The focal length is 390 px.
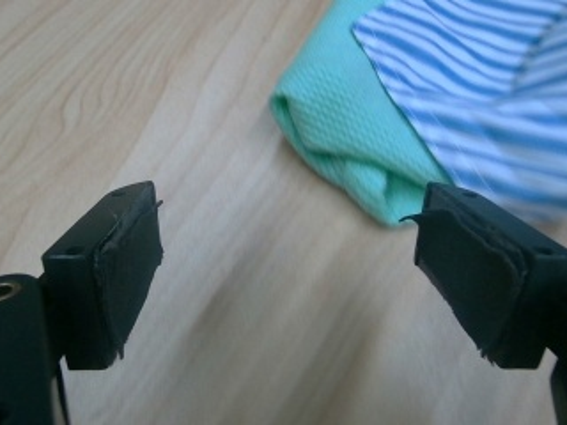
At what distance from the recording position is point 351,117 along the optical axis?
132 mm

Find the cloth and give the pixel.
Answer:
(348,124)

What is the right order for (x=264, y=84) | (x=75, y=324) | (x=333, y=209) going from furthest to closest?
(x=264, y=84) > (x=333, y=209) > (x=75, y=324)

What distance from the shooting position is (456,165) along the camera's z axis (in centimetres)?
11.6

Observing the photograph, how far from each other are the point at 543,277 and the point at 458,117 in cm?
7.5

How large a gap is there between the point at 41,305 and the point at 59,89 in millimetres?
133

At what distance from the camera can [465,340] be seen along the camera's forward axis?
12.2cm

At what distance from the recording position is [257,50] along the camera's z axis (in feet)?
0.565

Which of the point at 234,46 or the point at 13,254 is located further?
the point at 234,46

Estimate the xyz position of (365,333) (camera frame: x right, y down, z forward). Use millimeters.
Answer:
(26, 38, 121)

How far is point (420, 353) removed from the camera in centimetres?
12.0

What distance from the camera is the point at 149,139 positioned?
151 millimetres

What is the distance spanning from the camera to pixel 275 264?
130mm

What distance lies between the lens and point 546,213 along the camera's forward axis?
0.127m

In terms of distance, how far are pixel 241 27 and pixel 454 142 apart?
0.368ft

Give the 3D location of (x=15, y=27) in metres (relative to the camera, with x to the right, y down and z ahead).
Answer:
(-0.130, -0.090, 0.178)

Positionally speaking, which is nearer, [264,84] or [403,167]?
[403,167]

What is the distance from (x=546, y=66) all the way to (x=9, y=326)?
181 millimetres
